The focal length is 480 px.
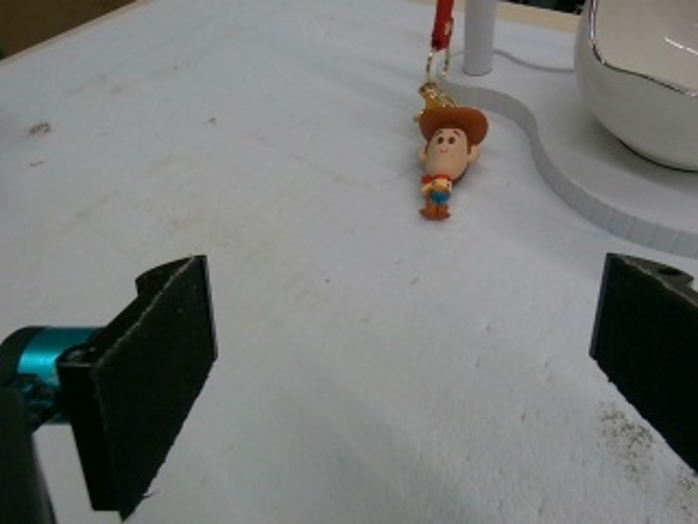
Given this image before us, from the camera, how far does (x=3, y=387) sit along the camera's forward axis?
0.209 feet

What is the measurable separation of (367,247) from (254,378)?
8.8 centimetres

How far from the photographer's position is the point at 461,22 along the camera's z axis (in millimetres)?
410

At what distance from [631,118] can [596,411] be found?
13.8cm

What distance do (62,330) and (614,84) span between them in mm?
238

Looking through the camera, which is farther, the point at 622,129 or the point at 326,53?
the point at 326,53

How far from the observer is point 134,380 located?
0.236 ft

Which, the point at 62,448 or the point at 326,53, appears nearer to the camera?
the point at 62,448

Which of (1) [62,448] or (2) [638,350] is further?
(1) [62,448]

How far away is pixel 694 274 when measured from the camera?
0.215m

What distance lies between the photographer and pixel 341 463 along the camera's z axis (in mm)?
178

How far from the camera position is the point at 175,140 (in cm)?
35.0

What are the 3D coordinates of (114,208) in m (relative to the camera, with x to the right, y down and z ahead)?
(-0.151, -0.034, 0.305)

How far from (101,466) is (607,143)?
0.929 ft

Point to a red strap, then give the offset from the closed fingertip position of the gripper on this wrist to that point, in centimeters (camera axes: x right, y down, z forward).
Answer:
[443,25], offset (4.8, -14.9, 17.2)

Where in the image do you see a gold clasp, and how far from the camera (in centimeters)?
(428, 97), 29.7 centimeters

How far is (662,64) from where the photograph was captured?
269mm

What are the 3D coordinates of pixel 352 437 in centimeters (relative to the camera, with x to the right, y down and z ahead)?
(0.1, 6.8, 18.3)

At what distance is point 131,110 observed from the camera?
1.292 feet
